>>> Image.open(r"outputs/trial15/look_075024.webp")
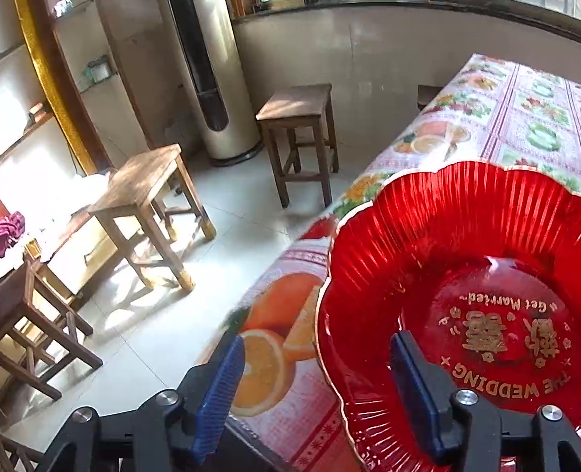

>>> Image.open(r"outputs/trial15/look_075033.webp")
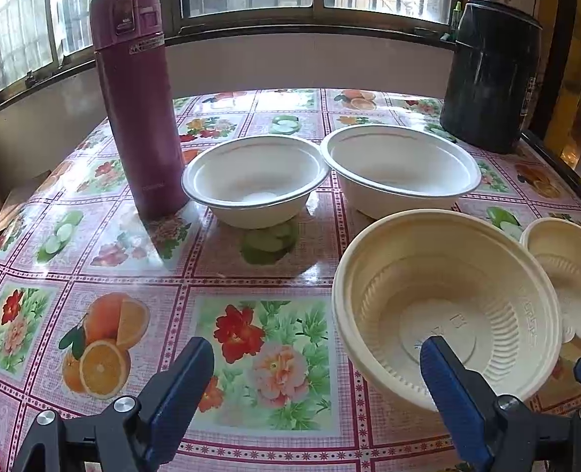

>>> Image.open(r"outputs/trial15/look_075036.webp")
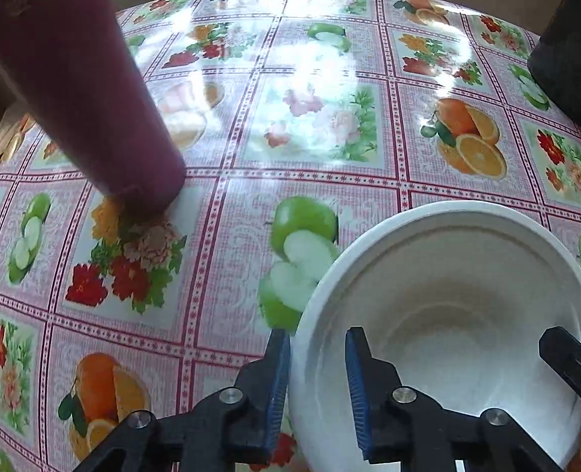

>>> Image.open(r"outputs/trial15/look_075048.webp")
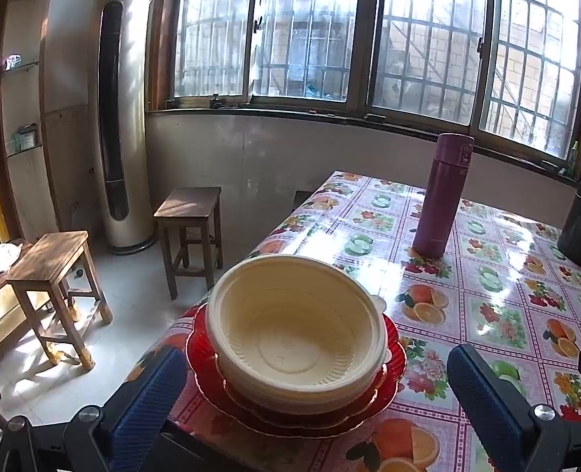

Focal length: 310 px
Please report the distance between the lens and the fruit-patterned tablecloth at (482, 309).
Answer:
Looks like 38.8 cm.
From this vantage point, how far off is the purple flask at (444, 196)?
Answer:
It's about 46.8 cm away.
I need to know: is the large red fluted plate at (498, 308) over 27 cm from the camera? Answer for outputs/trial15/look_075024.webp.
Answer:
no
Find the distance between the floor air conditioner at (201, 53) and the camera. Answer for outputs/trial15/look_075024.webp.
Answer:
Estimated at 142.2 cm.
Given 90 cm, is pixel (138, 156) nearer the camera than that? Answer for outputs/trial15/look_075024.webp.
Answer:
no
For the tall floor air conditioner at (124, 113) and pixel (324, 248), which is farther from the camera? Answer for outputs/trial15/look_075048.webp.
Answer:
The farther one is the tall floor air conditioner at (124, 113).
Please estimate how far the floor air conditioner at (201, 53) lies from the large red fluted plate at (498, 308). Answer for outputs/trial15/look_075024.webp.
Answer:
Roughly 175.3 cm in a straight line.
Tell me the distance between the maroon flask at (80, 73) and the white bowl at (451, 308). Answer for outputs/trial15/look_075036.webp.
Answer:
It's about 22.0 cm.
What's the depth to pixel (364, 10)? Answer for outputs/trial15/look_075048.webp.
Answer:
About 127.0 cm.
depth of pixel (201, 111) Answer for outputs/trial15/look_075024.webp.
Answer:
Estimated at 167.6 cm.
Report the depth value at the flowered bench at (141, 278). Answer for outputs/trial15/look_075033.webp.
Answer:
The flowered bench at (141, 278) sits about 23.5 cm away.
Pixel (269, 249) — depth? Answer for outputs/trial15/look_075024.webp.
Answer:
It's 130.4 cm away.
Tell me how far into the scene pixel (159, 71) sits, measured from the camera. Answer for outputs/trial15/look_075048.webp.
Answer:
It's 171.4 cm away.
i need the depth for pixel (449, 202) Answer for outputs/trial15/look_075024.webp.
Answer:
Roughly 16.8 cm.
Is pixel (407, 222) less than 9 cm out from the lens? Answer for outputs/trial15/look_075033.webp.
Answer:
no
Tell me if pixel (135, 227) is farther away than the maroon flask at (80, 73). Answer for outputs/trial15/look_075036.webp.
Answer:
yes
